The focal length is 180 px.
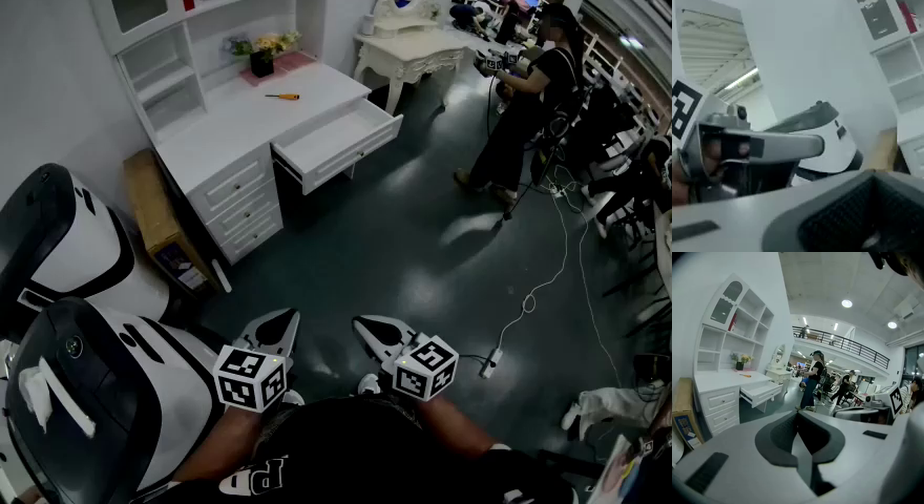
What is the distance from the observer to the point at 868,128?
4.737ft

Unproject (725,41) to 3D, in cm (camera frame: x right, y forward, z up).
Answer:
(-124.8, 282.6, 126.3)

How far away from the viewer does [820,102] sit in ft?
3.881

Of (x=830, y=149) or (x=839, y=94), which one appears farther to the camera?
(x=839, y=94)

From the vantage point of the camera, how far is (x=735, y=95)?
14.231ft

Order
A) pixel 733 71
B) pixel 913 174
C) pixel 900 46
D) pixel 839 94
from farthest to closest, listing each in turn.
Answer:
pixel 733 71 > pixel 839 94 > pixel 900 46 > pixel 913 174

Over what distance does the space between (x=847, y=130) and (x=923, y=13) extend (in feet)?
3.606

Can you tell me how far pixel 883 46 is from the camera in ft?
3.127

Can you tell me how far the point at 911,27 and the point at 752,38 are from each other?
1.567 meters

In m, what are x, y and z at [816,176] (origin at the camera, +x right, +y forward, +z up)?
(0.095, 1.035, -0.284)

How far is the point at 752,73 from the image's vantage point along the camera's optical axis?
3.825 metres

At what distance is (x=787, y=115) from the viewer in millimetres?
1830

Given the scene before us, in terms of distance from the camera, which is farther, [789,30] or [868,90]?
[789,30]

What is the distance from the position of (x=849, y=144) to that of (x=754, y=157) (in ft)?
3.716

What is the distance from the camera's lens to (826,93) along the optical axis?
1.553m

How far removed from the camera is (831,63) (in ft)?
4.752

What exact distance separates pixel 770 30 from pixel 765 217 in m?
1.889

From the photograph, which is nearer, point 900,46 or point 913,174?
point 913,174

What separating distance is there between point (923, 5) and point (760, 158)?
1490mm

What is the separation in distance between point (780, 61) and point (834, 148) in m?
1.052

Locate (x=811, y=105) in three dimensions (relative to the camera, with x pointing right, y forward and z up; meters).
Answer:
(0.112, 1.663, 0.190)

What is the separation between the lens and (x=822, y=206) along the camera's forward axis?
0.081m

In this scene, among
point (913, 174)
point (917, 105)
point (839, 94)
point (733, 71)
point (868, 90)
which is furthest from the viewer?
point (733, 71)
